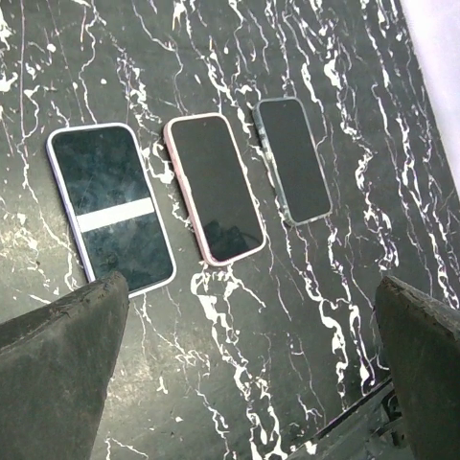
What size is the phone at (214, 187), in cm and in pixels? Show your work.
True size ≈ 15.1 cm
Edges: (191, 116), (238, 259)
Size in the image = √((238 - 191)² + (259 - 116)²) = 151 px
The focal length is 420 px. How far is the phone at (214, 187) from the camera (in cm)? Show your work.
Distance = focal length × true size / size in the image = 420 × 15.1 / 151 = 42.0 cm
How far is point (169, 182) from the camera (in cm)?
40.3
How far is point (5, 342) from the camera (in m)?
0.083
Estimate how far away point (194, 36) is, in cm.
44.7
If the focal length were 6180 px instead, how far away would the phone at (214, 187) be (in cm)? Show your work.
Distance = focal length × true size / size in the image = 6180 × 15.1 / 151 = 618.0 cm
